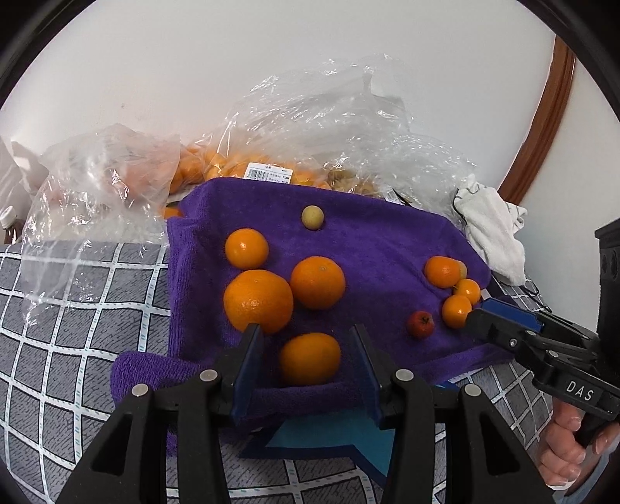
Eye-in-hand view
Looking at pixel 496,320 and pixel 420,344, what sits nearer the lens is pixel 496,320.
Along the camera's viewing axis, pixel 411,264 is 24.8 cm out.
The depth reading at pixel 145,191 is 17.8 cm.
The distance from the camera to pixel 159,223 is 17.7 cm.
